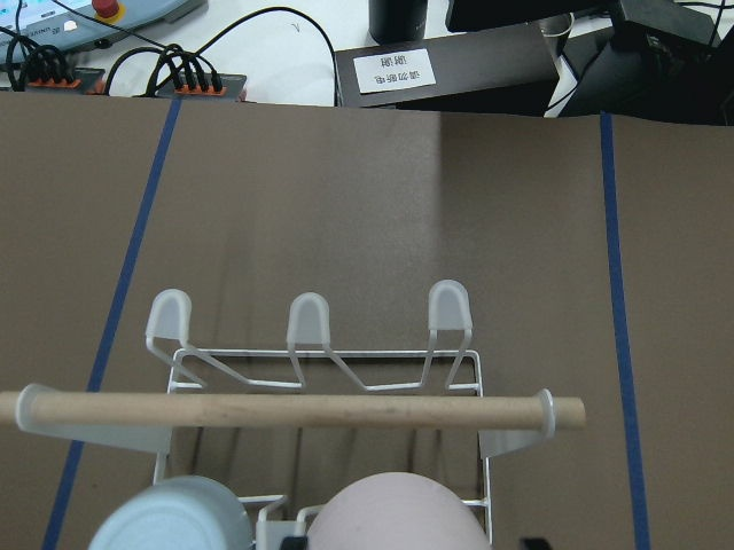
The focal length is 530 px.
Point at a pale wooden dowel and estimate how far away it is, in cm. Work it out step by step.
Location: (60, 407)
Edge pixels: (31, 407), (541, 413)
Size in the image = √((541 − 31)² + (413 − 407)²) = 510 px
Physical size ≈ 21.4 cm
Depth = focal length × physical size ÷ size in the image = 530 × 21.4 ÷ 510 = 22.2 cm
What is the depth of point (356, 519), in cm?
16.4
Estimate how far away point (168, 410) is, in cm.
22.3
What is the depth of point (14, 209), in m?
0.464
